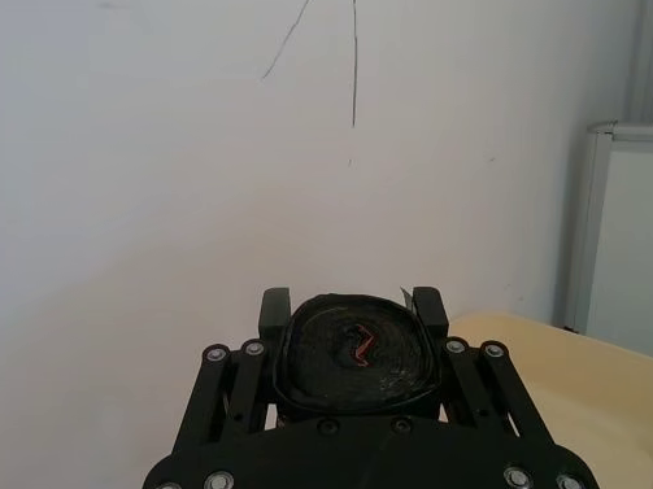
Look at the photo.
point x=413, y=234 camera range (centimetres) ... 46.8
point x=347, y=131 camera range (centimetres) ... 36.6
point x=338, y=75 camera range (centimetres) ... 34.4
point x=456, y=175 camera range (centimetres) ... 49.9
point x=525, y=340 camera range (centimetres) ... 53.0
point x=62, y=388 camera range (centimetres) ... 25.0
